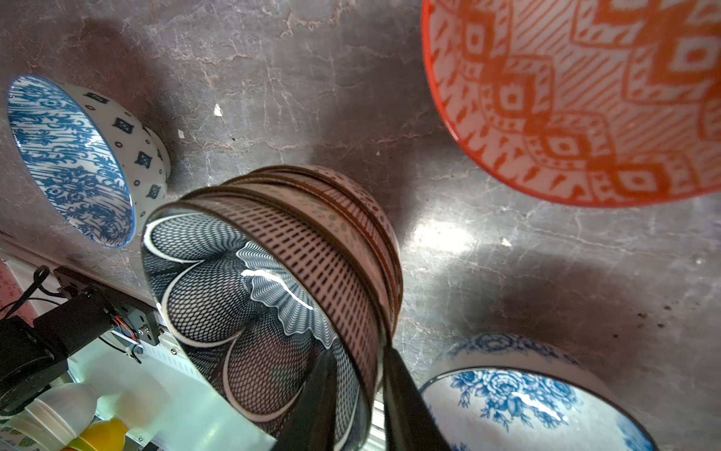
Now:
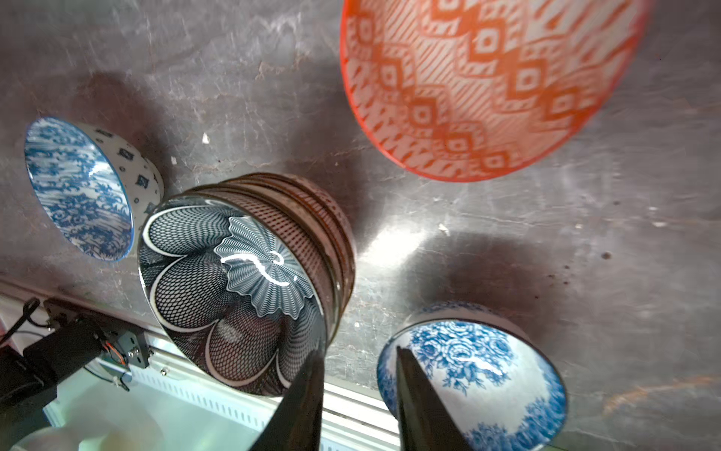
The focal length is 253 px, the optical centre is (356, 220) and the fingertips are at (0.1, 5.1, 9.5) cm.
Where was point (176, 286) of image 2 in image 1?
[191, 295]
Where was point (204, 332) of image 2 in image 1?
[223, 348]
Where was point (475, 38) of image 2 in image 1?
out of view
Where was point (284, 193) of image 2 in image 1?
[320, 199]
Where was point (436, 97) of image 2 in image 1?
[536, 73]
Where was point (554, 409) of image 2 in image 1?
out of view
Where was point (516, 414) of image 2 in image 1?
out of view
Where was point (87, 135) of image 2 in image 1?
[75, 101]
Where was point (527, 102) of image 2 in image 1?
[690, 90]
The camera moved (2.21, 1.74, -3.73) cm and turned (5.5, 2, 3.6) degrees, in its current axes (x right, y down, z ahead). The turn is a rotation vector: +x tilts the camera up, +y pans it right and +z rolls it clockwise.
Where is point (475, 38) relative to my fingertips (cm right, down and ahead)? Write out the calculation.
Match in image 1: out of view, so can't triangulate
Estimated depth: about 14.5 cm
Right of the camera: about 6.8 cm
Down from the camera: about -9.8 cm
From the fingertips = (right, down, depth) - fingertips = (6.8, -9.8, 14.5) - (0.1, 5.1, 9.5) = (6.7, -14.9, 5.0) cm
Between the fingers? no
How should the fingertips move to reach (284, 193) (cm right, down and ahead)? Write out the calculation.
Match in image 1: (320, 199)
Lens distortion: small
Without the rotation = (320, 199) rotated by (-5.5, -2, -3.6) degrees = (311, 226)
Shift in y = 226 - 193 = 33 px
Pixels from centre = 226 - 220 = 6 px
Depth = (focal length * move down - pixels from centre * move ahead) / shift = (253 * 1.74 - 6 * (-3.73)) / 33 = (440.22 - (-22.38)) / 33 = 462.6 / 33 = 14.0 cm
Right of the camera = (x - centre x) * depth / focal length = (284 - 356) * 14.0 / 253 = -4.0 cm
Down from the camera = (y - centre y) * depth / focal length = (193 - 220) * 14.0 / 253 = -1.5 cm
From the fingertips = (right, down, depth) - fingertips = (-4.0, -1.5, 14.0) - (0.1, 5.1, 9.5) = (-4.1, -6.6, 4.5) cm
Between the fingers? no
